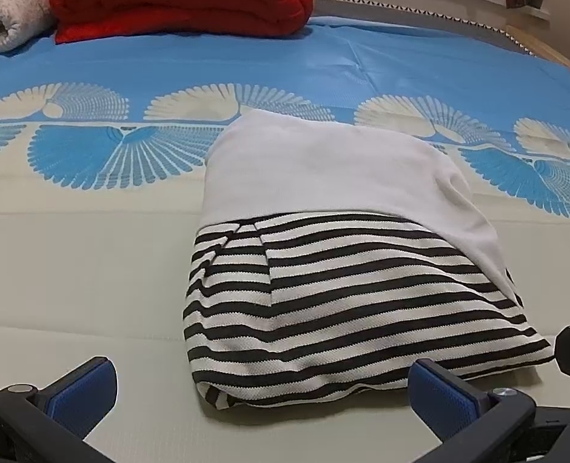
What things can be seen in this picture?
Striped and white folded cloth, patterned blue and cream sheet, red fabric, whitish fluffy fabric, gripper jaws

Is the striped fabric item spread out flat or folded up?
Folded up

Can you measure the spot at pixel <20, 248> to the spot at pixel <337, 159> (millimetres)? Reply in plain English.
I'd say 301 millimeters.

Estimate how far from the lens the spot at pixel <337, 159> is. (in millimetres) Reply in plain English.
About 376 millimeters.

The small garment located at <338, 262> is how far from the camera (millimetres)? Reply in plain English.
Maybe 299 millimeters.

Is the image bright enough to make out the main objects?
Yes, the scene is well lit and the main objects are easy to see.

